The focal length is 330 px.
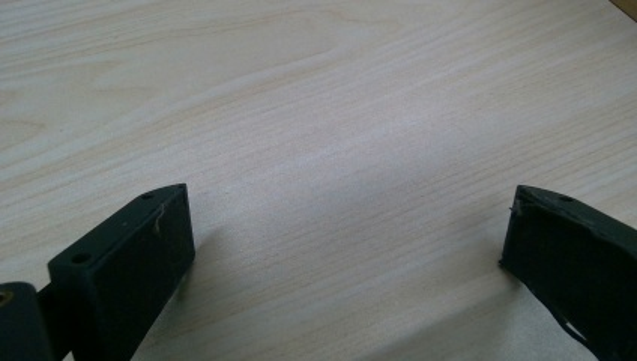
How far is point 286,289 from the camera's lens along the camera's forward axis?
0.309 feet

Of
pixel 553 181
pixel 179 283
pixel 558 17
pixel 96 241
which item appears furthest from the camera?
pixel 558 17

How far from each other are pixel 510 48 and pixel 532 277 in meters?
0.10

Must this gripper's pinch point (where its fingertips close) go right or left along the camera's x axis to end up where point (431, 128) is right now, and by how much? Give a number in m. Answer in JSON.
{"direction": "right", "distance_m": 0.031}

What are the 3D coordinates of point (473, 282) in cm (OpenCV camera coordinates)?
(4.5, 2.9, 9.5)

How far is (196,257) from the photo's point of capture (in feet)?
0.32

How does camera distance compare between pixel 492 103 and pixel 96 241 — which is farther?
pixel 492 103

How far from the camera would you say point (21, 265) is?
0.10 meters

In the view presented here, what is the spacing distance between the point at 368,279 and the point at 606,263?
0.05m

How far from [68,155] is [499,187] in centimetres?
14.8

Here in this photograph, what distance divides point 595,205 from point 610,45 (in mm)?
77

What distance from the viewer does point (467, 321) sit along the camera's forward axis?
0.09 meters

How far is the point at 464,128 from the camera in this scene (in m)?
0.12

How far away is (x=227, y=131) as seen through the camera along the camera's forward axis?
0.388ft

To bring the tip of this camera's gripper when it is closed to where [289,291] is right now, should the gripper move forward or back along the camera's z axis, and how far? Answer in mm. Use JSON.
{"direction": "back", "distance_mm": 20}

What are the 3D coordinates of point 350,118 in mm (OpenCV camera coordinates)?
(12, -23, 119)

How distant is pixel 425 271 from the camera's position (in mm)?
96

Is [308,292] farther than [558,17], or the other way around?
[558,17]

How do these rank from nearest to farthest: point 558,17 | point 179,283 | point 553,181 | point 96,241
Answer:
point 96,241 → point 179,283 → point 553,181 → point 558,17

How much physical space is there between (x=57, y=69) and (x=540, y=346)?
0.19 m

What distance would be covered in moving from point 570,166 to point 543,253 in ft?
0.17

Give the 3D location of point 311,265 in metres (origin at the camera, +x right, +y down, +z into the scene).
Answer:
(-0.002, 0.025, 0.097)

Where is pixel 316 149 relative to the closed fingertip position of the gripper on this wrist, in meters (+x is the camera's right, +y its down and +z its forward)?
(-0.010, -0.018, 0.001)

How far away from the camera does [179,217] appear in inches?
3.17

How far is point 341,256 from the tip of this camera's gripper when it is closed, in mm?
22

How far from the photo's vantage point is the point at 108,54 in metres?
0.14

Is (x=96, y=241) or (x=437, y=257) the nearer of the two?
(x=96, y=241)
